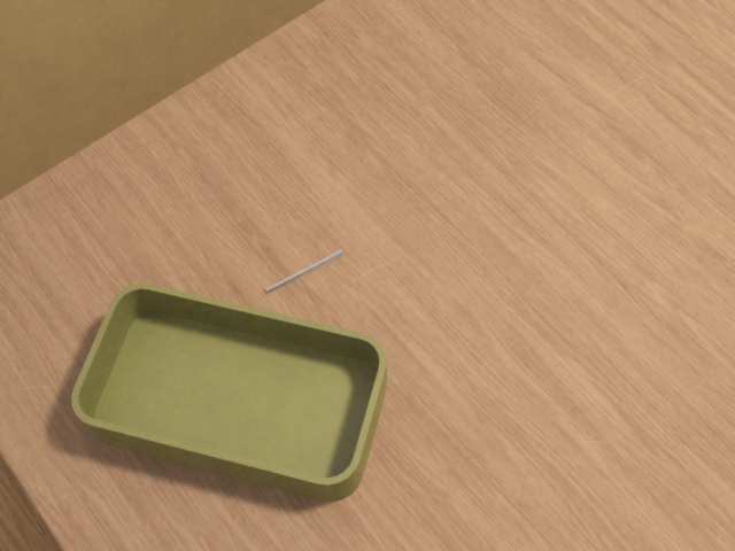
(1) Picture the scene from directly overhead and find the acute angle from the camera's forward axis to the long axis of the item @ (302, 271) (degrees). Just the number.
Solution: 63
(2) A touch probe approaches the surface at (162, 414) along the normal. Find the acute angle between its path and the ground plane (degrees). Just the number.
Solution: 90
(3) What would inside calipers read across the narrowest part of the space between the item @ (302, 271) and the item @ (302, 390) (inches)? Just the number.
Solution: 1.5
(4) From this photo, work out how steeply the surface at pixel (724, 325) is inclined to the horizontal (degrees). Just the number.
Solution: 0
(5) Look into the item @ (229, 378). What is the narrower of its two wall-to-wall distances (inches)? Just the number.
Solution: 4.9
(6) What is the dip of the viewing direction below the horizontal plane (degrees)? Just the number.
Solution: 62
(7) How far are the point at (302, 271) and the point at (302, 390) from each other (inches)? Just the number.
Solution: 4.7
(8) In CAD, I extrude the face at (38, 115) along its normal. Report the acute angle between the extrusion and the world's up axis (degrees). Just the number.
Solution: 90
